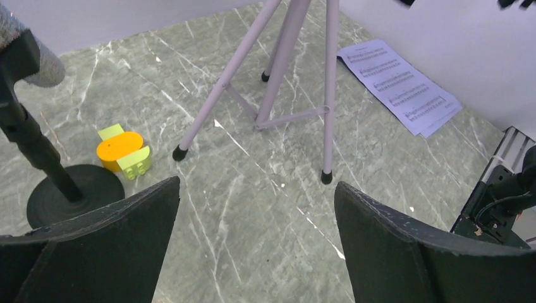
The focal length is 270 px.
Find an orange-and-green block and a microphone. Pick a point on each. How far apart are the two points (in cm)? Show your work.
Orange-and-green block: at (123, 154), depth ≈ 38.6 cm
Microphone: at (49, 77), depth ≈ 27.6 cm
Difference across the image ≈ 8.2 cm
Depth difference = 38.6 − 27.6 = 11.0 cm
Distance = √(difference across the image² + depth difference²) = √(8.2² + 11.0²) = 13.7 cm
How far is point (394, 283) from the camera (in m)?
0.08
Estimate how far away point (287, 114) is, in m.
0.55
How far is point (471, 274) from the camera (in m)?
0.05
